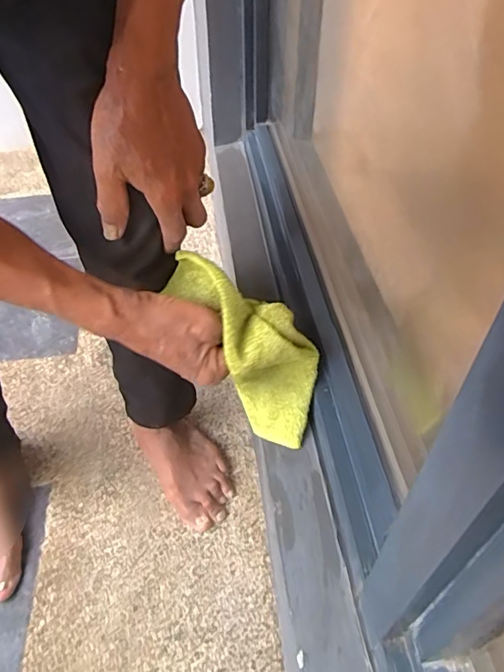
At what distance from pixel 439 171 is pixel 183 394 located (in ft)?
1.424

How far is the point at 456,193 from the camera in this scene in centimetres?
51.4

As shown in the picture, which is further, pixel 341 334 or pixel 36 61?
pixel 341 334

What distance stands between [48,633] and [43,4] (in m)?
0.653

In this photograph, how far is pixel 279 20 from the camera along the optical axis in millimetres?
713

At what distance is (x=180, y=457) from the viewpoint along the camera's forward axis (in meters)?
0.704

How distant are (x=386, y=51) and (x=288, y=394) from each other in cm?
47.5

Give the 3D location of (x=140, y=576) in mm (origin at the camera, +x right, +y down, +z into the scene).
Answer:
(-143, 308, 633)

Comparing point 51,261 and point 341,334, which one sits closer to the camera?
point 51,261

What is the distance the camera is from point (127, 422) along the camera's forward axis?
79.3 cm

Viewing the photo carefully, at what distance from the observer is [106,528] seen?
0.678 metres

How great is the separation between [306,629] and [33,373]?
68.4cm

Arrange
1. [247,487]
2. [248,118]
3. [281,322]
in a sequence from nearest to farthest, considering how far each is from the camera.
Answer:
1. [281,322]
2. [247,487]
3. [248,118]

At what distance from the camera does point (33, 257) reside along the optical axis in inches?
13.48

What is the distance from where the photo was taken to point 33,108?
39.1 centimetres

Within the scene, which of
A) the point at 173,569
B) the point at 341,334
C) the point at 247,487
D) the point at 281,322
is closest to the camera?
the point at 281,322

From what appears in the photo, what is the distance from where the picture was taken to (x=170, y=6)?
12.74 inches

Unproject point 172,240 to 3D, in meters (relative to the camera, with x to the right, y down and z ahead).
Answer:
(-0.072, -0.087, 0.436)

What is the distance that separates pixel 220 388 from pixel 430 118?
51.2cm

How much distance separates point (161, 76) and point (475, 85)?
1.017ft

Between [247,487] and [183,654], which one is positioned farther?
[247,487]

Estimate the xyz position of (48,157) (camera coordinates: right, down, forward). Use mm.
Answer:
(-183, -160, 427)

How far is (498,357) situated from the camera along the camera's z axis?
0.522 ft
